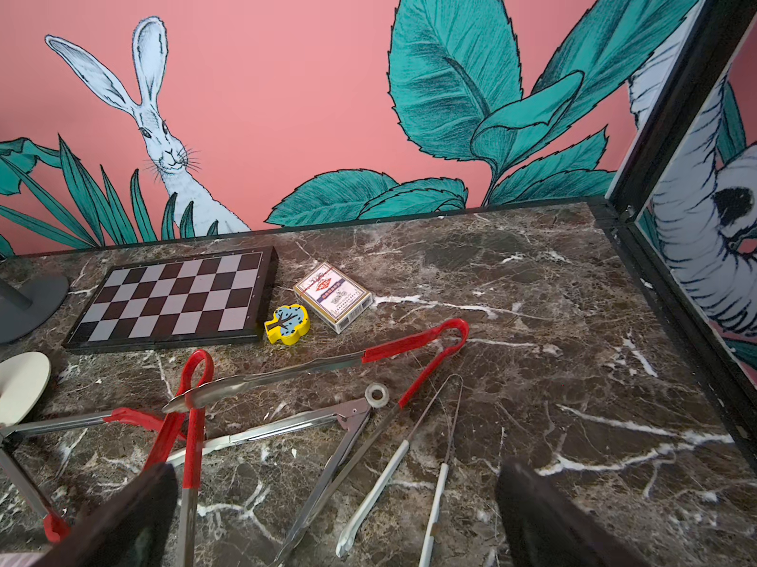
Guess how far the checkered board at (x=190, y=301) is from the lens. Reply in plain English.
The checkered board sits about 43.6 cm away.
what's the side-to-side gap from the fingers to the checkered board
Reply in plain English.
19.4 cm left.
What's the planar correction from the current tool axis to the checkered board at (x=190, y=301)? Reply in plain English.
Move the gripper 19.4 cm left and 11.5 cm down.
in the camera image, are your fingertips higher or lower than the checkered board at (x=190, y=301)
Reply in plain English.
The fingertips are lower in the camera image.
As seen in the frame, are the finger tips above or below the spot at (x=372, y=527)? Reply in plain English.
In the frame, the finger tips are above the spot at (x=372, y=527).
